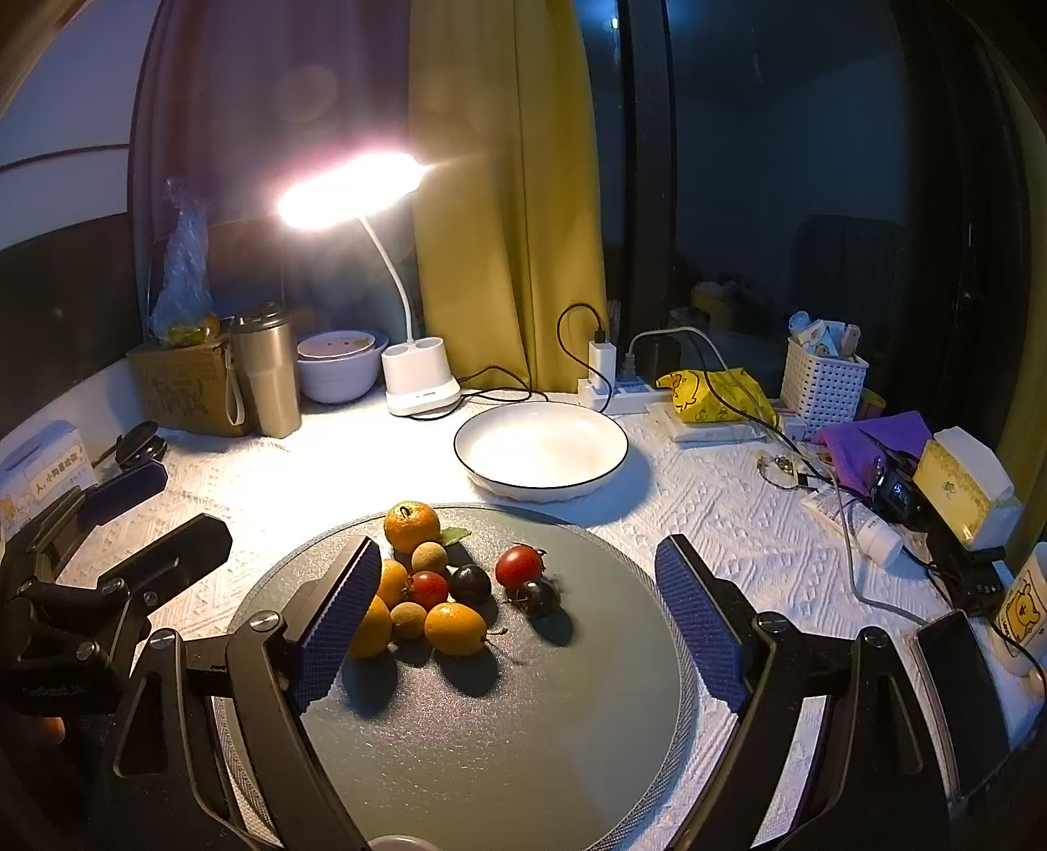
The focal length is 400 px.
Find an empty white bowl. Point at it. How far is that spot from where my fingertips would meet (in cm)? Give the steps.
Where the fingertips would meet: at (521, 538), depth ≈ 12.9 cm
Empty white bowl: at (540, 452), depth ≈ 43.0 cm
Forward = object depth - fingertip depth = 43.0 - 12.9 = 30.1 cm
Right of the fingertips ≈ 2.3 cm
Down from the fingertips ≈ -1.0 cm
Straight-line distance = sqrt(forward^2 + right^2 + down^2) = sqrt(30.1^2 + 2.3^2 + (-1.0)^2) = 30.2 cm
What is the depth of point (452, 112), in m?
0.376
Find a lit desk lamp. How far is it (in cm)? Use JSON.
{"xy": [418, 387], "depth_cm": 55.4}
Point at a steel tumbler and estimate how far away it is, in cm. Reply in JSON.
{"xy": [264, 374], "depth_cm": 41.2}
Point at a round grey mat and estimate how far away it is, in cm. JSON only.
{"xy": [524, 734], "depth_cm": 17.1}
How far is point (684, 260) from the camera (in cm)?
53.5
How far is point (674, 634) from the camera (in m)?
0.224
